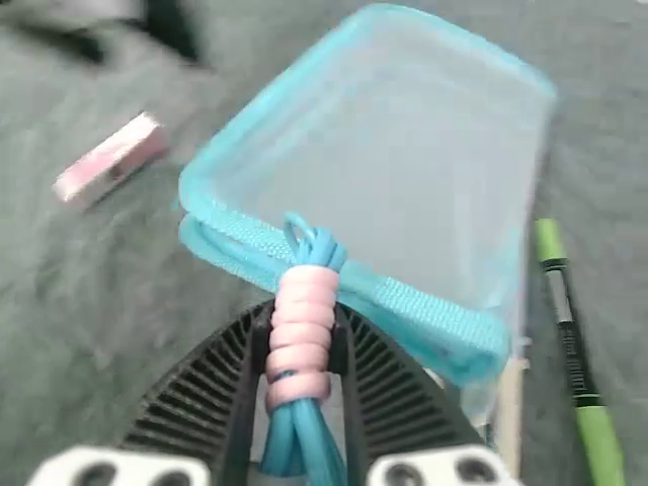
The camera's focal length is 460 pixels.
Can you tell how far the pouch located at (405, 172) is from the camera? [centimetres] I'd say 26.7 centimeters.
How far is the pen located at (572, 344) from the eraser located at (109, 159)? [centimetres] The distance is about 26.8 centimeters.
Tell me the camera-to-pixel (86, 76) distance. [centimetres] Looks like 31.4 centimeters.
